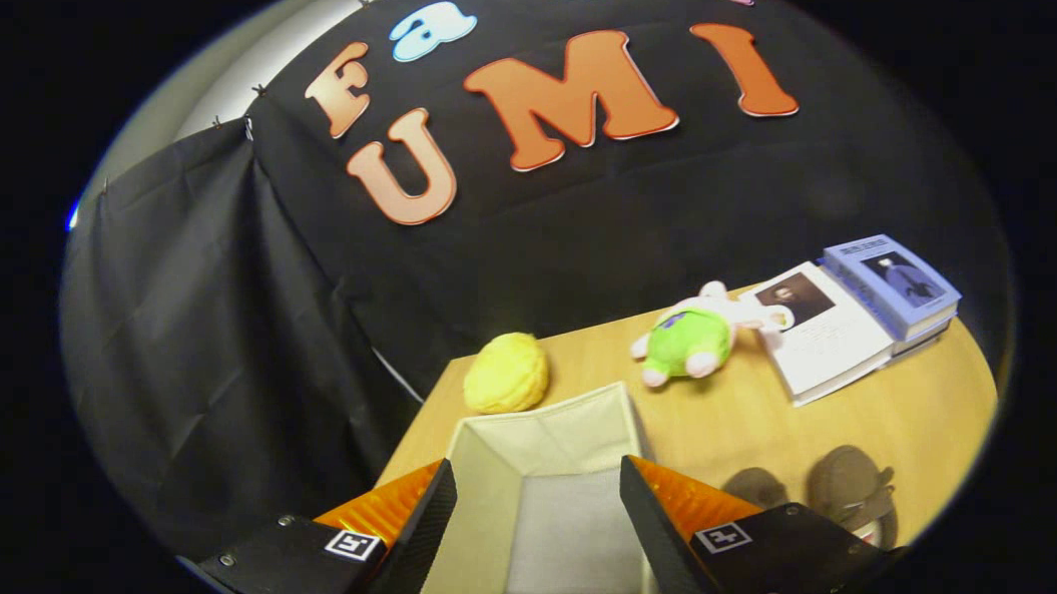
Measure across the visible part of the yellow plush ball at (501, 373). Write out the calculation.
Real size ≈ 13.6 cm
Edges: (468, 373), (548, 373)
Size in the image = 548 - 468 = 80 px
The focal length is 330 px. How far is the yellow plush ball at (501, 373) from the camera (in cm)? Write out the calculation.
Depth = focal length × real size / size in the image = 330 × 13.6 / 80 = 56.1 cm
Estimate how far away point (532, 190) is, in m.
0.642
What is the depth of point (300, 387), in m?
0.800
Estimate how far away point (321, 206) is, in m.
0.779
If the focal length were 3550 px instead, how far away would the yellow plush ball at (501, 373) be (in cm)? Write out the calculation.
Depth = focal length × real size / size in the image = 3550 × 13.6 / 80 = 603.5 cm
